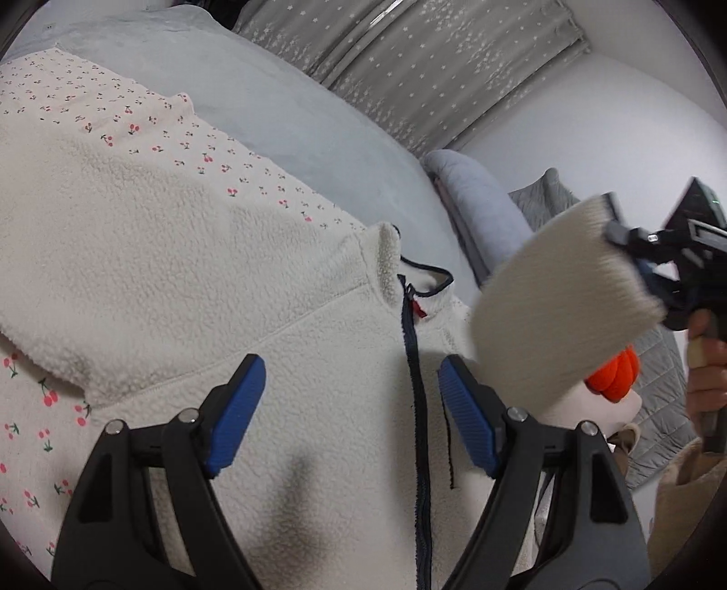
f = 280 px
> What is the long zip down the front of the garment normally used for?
Opening and closing the garment
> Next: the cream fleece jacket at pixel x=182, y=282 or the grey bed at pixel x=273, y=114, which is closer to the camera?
cream fleece jacket
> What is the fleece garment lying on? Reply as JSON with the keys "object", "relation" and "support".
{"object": "fleece garment", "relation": "on", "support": "cherry-print fabric"}
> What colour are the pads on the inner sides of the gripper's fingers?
The pads are blue.
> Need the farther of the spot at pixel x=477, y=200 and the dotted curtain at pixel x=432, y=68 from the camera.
dotted curtain
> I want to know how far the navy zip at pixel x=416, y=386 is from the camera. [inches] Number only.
11.0
